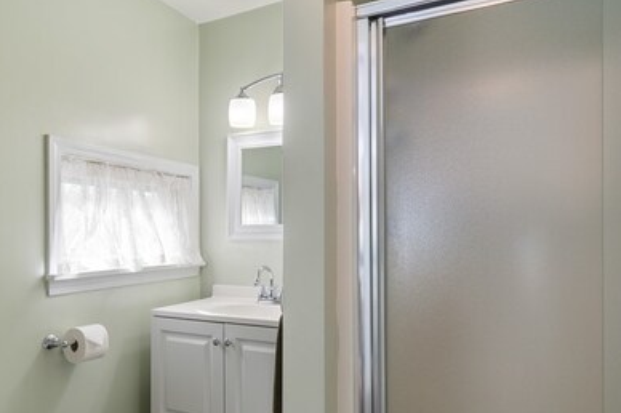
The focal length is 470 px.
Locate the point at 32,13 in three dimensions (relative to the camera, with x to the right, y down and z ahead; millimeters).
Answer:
(-1047, -723, 1771)

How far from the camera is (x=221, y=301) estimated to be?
2.37m

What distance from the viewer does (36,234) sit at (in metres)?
1.74

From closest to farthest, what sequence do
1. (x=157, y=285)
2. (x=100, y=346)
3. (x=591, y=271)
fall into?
(x=591, y=271) < (x=100, y=346) < (x=157, y=285)

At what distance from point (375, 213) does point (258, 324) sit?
0.80 meters

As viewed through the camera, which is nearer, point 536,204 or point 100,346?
point 536,204

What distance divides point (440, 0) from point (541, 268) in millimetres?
734

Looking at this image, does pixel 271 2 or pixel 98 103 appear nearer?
pixel 98 103

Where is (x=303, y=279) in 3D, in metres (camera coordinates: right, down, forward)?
(-0.02, 0.20, 1.24)

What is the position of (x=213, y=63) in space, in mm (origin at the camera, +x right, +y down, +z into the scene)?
(-531, -774, 2587)

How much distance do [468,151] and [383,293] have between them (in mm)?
439

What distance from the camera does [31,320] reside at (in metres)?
1.69

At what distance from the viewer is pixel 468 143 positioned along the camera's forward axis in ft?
4.15

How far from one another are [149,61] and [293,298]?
1.59m

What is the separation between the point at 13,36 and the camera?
169 centimetres

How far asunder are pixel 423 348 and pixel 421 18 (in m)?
0.90

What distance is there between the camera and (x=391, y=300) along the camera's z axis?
130 centimetres

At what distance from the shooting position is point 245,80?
2.49m

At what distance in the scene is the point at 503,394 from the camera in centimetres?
123

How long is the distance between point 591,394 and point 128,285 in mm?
1798

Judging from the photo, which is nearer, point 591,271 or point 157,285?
point 591,271

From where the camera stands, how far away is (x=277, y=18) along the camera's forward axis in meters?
2.43

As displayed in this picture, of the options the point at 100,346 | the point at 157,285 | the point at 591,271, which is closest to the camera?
the point at 591,271
